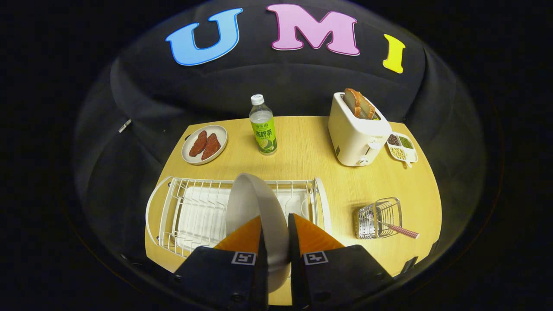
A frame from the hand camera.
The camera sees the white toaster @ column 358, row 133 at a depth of 28.7 cm.
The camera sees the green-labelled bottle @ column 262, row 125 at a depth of 34.6 cm.
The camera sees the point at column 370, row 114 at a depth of 30.1 cm.
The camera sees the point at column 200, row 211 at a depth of 32.1 cm.
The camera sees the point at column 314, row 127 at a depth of 53.0 cm.
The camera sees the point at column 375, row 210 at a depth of 22.7 cm.
